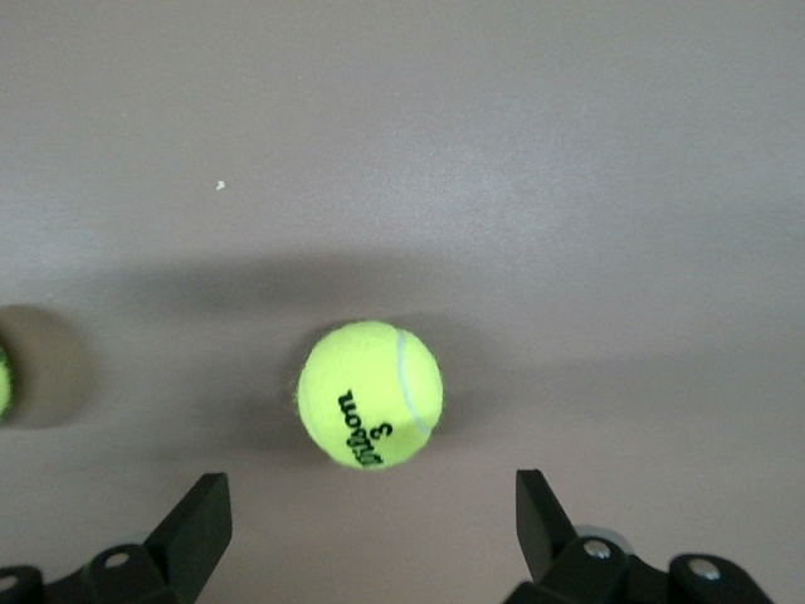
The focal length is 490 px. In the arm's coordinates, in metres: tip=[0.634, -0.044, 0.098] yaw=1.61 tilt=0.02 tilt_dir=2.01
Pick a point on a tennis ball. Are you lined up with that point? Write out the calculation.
Tennis ball: at (370, 380)
Going straight down, the gripper lands at: (377, 434)
Error right in the picture ≈ -0.003 m
Error up in the picture ≈ 0.023 m
Picture right, in the arm's axes = (cos(yaw), sin(yaw)) = (cos(1.61), sin(1.61)) = (-0.039, 0.999)
Picture up, in the arm's axes = (-sin(yaw), cos(yaw)) = (-0.999, -0.039)
Move = error right × picture right + error up × picture up = -0.003 × (-0.039, 0.999) + 0.023 × (-0.999, -0.039) = (-0.023, -0.004) m
Target = tip + move = (0.634, -0.044) + (-0.023, -0.004) = (0.611, -0.048) m
Length of the move = √((-0.023)² + (-0.004)²) = 0.023 m
Lined up (within 0.02 m)? 0.023 ≥ 0.02, so no
